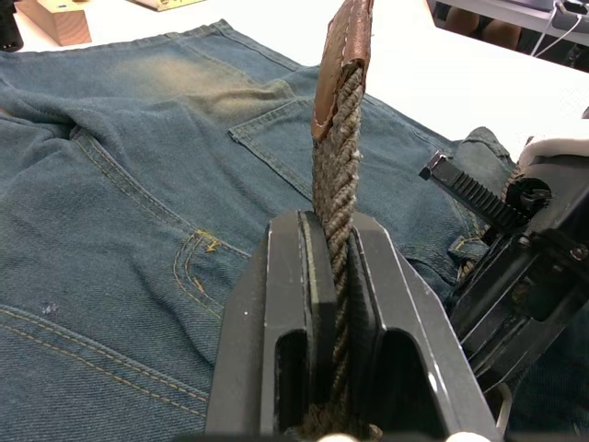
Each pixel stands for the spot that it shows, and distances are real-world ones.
1. Determine the distance from the spot at pixel (406, 33) to the spot at pixel (134, 338).
64.7 centimetres.
2. Is it the spot at pixel (155, 250) or the spot at pixel (406, 33) that's closer to the camera?
The spot at pixel (155, 250).
3. Please report the distance between the lens and the spot at pixel (380, 402).
6.1 centimetres.
4. Is the spot at pixel (117, 424) farther from the camera than the spot at pixel (111, 297)?
No.
